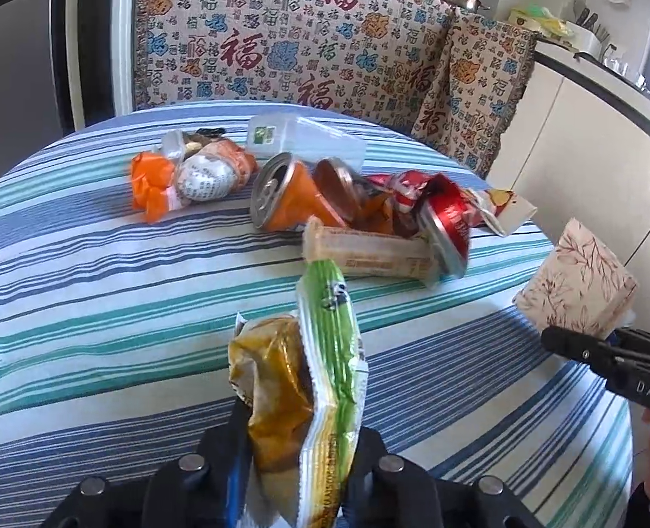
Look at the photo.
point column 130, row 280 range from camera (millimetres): 165
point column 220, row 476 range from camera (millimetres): 65
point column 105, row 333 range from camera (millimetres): 137
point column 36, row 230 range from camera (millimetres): 175
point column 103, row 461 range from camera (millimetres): 94
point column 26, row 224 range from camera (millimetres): 177
